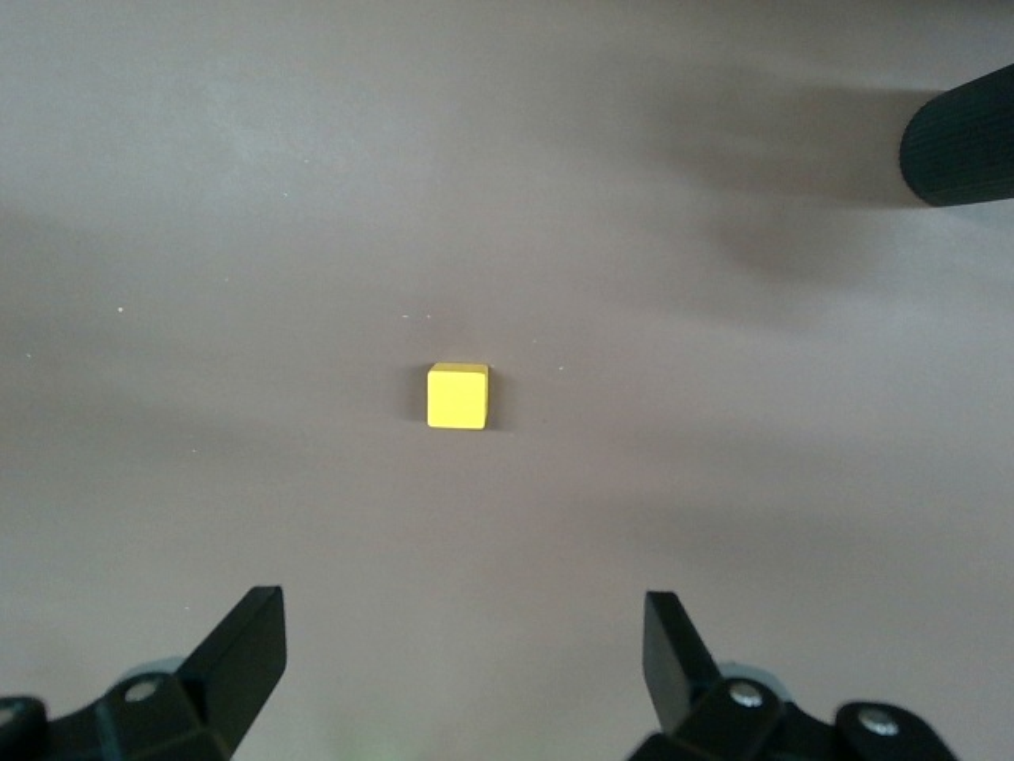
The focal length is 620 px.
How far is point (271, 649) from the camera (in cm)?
14.5
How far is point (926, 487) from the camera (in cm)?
58.3
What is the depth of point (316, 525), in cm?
60.0
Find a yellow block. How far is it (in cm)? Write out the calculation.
Location: (460, 387)
Edge pixels: (457, 363), (457, 428)
Apparent size = 428 - 363 = 65 px
Physical size ≈ 5.6 cm
Depth = focal length * physical size / apparent size = 620 * 5.6 / 65 = 53.4 cm
